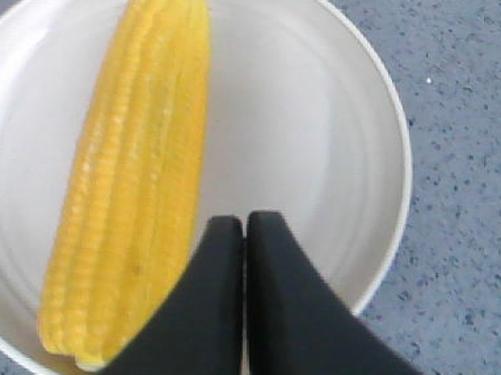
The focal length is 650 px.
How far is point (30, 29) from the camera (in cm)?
30.0
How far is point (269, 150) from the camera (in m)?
0.29
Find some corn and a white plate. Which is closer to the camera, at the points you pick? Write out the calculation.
Corn: pixel (123, 234), depth ≈ 22.6 cm
White plate: pixel (307, 131), depth ≈ 29.8 cm
Compare the depths: 22.6 < 29.8
Closer: corn
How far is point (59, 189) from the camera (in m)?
0.28
